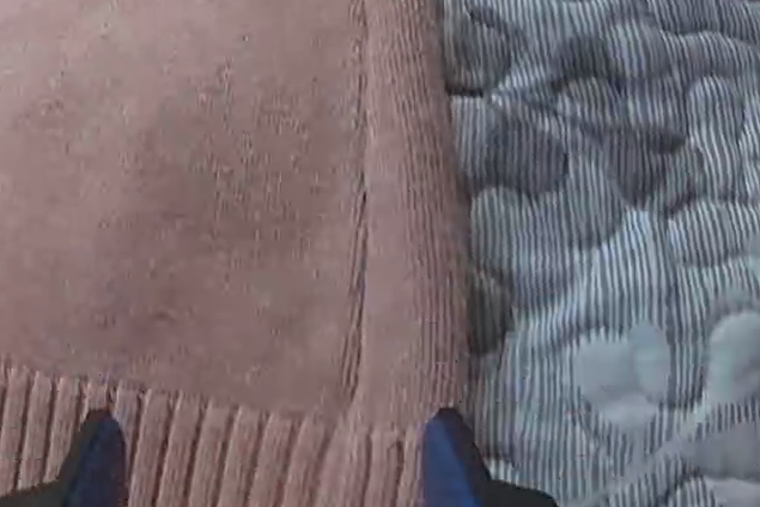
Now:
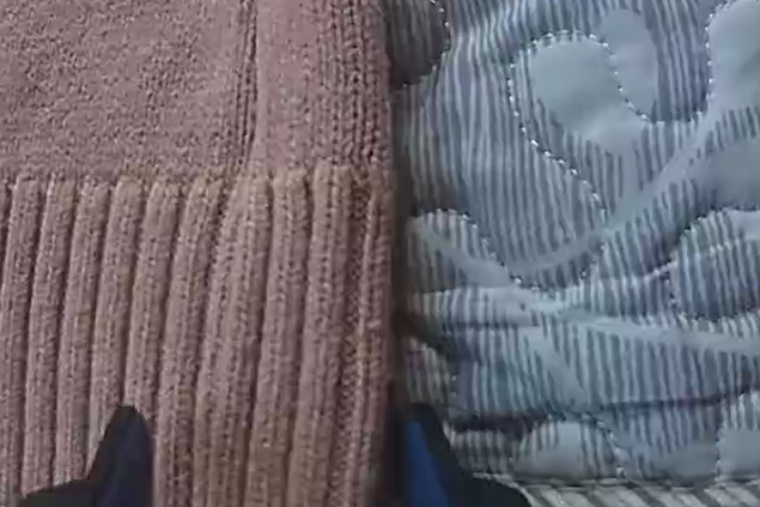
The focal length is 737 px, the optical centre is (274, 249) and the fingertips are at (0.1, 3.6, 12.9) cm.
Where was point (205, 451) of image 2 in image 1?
out of view
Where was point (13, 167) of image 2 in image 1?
[144, 381]
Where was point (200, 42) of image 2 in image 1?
[313, 304]
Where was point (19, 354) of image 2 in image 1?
out of view
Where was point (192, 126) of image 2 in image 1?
[303, 373]
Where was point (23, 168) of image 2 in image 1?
[153, 383]
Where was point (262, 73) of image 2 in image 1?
[367, 345]
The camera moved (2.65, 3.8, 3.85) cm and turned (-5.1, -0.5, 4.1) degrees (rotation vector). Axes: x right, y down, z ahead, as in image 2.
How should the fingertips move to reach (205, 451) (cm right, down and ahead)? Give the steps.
Match in image 1: out of view, so can't triangulate
Depth by eye ≈ 12.7 cm
Right of the camera = (x - centre x) · depth / focal length = (205 - 274) · 12.7 / 737 = -1.2 cm
Down from the camera = (y - centre y) · depth / focal length = (451 - 249) · 12.7 / 737 = 3.5 cm
Offset = (right, down, depth) - fingertips = (-1.2, 3.5, 12.7) - (0.1, 3.6, 12.9) = (-1.3, -0.1, -0.2) cm
Between the fingers? yes
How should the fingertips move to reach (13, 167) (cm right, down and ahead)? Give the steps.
Match in image 1: (144, 381)
Lens distortion: small
With the camera's turn undone = (144, 381) rotated by (5.1, 0.5, -4.1) degrees = (159, 323)
Parallax in y = 323 - 167 = 156 px
Pixels from centre = 323 - 249 = 74 px
Depth = (focal length · move down - pixels from centre · move ahead) / parallax = (737 · 3.8 - 74 · 3.85) / 156 = (2800.6 - 284.9) / 156 = 2515.7 / 156 = 16.1 cm
Right of the camera ≈ -6.0 cm
Down from the camera ≈ -1.9 cm
Offset = (right, down, depth) - fingertips = (-6.0, -1.9, 16.1) - (0.1, 3.6, 12.9) = (-6.1, -5.5, 3.2) cm
Between the fingers? no
